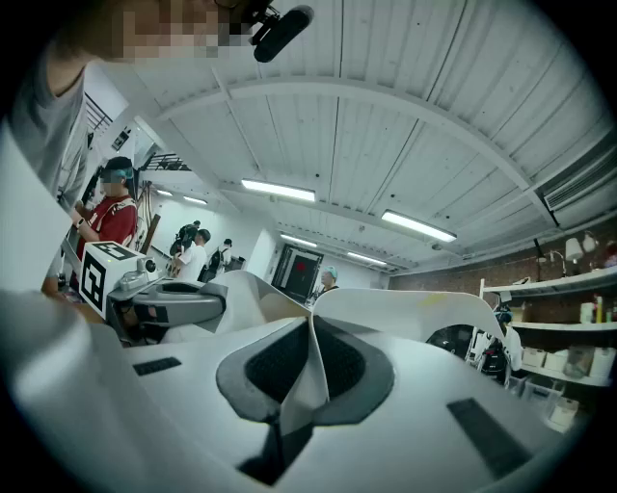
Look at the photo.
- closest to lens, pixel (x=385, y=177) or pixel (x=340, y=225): Pixel (x=385, y=177).
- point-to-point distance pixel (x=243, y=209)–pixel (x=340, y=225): 2.88 m.
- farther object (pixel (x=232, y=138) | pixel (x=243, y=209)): Pixel (x=243, y=209).
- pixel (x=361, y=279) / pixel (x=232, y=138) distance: 5.72 m.
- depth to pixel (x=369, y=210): 2.49 m.
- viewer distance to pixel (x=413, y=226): 1.78 m.
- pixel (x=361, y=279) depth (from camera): 5.50 m.
